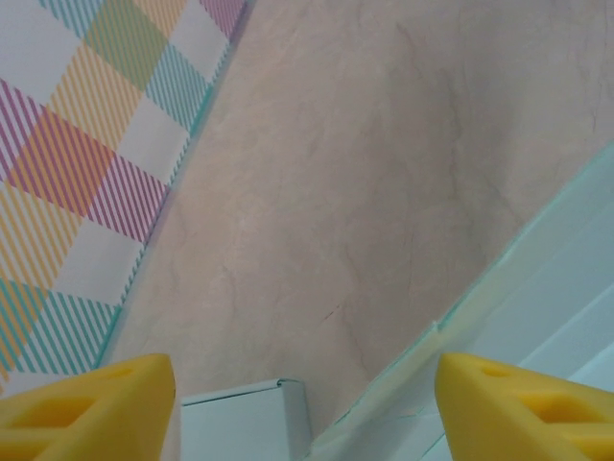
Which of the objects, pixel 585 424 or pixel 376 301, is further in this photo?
pixel 376 301

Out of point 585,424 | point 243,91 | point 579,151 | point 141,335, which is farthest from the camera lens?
point 243,91

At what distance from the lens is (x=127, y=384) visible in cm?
7.4

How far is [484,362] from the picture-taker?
8.3 cm

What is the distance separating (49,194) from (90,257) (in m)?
0.087

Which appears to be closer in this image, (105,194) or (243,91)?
(105,194)

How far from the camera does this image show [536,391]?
0.070 meters

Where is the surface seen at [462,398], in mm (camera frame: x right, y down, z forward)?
(35, 36, 80)

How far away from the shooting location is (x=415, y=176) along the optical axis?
1.194ft

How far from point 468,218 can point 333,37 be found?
30.5 cm

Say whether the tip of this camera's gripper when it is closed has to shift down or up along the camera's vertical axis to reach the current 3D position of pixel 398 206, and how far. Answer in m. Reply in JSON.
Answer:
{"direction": "up", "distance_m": 0.060}

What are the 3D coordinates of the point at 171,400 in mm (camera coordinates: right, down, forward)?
(-33, 42, 94)

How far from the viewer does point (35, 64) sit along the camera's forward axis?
0.375 metres

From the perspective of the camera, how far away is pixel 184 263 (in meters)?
0.448

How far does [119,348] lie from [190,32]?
0.437 m

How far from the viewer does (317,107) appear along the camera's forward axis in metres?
0.452

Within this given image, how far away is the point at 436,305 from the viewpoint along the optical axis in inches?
12.33

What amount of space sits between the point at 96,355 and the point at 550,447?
1.701ft

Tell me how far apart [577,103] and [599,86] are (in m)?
0.021

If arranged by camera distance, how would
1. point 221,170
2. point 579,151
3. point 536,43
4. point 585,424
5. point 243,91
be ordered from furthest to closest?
point 243,91 → point 221,170 → point 536,43 → point 579,151 → point 585,424

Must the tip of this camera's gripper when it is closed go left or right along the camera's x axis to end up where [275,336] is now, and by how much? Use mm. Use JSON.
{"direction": "left", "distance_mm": 26}

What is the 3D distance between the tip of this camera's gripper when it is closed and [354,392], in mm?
246

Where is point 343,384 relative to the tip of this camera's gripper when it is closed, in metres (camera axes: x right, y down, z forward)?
(0.035, 0.095, 0.228)

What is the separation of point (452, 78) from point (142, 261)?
1.409 feet

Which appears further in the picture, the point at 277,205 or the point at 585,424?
the point at 277,205

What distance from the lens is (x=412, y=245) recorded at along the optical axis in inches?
13.40

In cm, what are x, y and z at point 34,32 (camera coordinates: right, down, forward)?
(-26.6, -19.8, 37.1)
